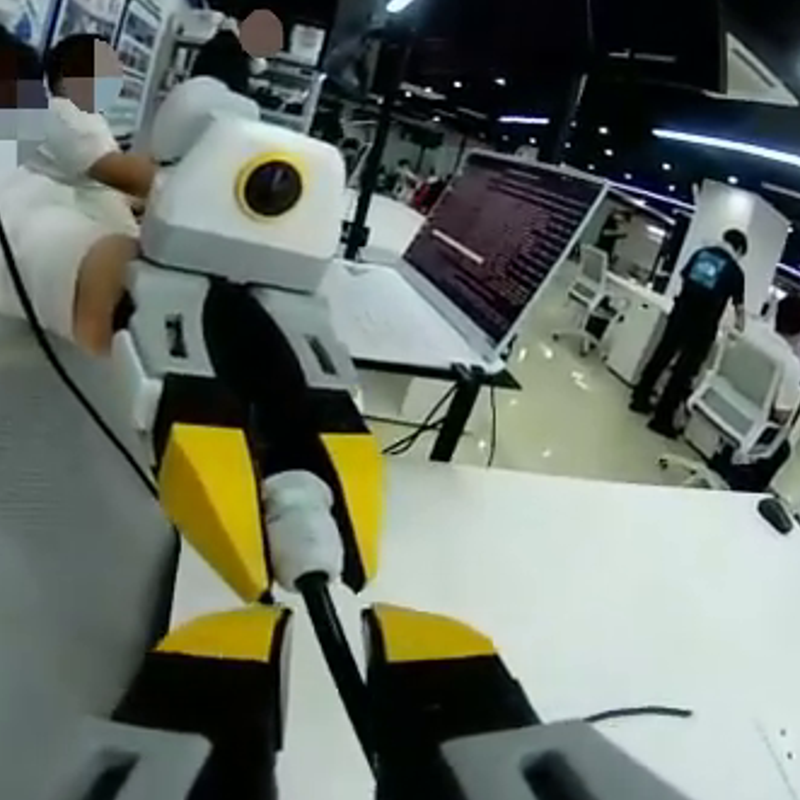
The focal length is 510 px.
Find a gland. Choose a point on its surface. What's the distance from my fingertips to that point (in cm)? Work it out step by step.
Where the fingertips would meet: at (353, 614), depth ≈ 12.5 cm
Gland: at (298, 511), depth ≈ 13.1 cm
Ahead = object depth - fingertip depth = 13.1 - 12.5 = 0.6 cm
Right of the fingertips ≈ -1.4 cm
Down from the fingertips ≈ -2.8 cm
Straight-line distance = √(ahead² + right² + down²) = √(0.6² + (-1.4)² + (-2.8)²) = 3.2 cm
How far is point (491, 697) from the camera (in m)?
0.068
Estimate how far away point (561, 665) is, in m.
0.376
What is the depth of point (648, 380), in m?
3.110
